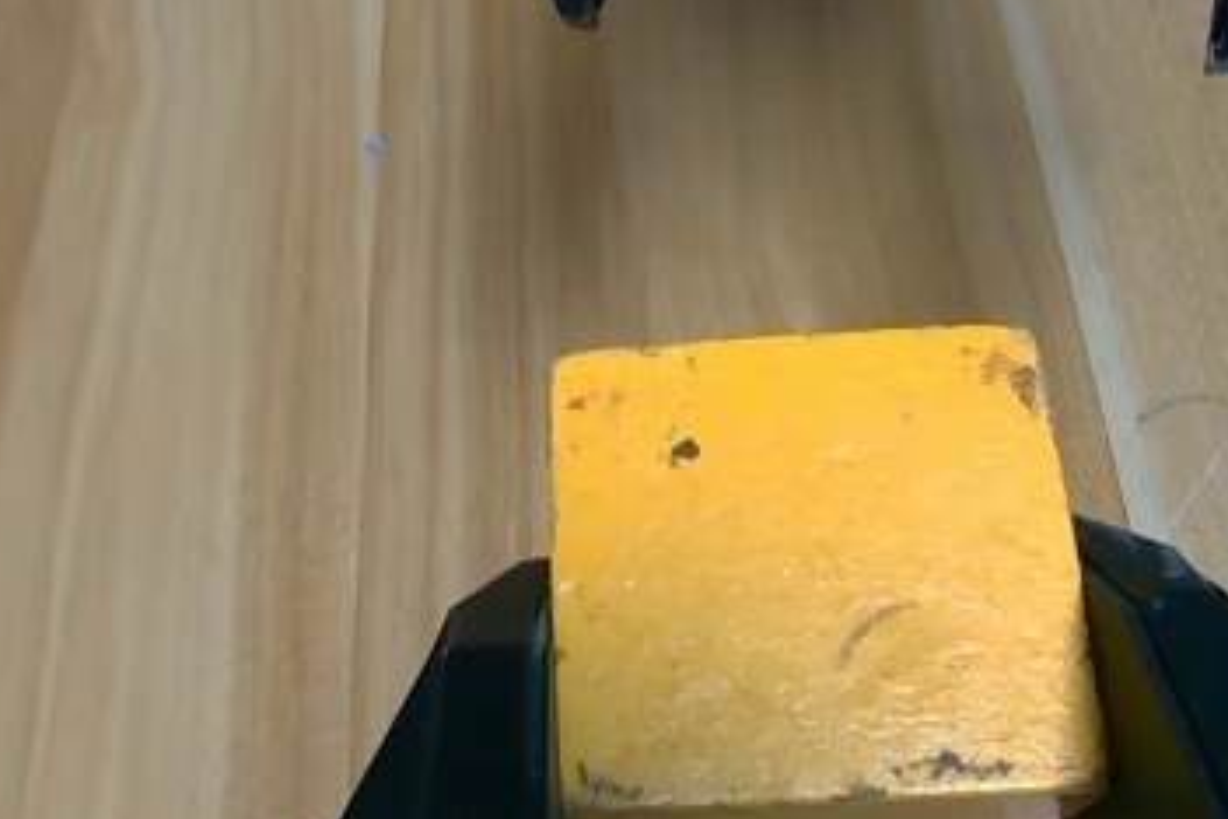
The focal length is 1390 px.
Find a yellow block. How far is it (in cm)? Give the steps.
Location: (820, 645)
Edges: (553, 624), (1077, 591)
Span in the image = √((1077 − 553)² + (624 − 591)²) = 525 px
Real span ≈ 3.9 cm
Distance from the camera = focal length × real span / span in the image = 1390 × 3.9 / 525 = 10.3 cm
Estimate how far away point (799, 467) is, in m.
0.11
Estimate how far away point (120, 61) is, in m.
0.32
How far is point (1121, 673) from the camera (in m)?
0.10
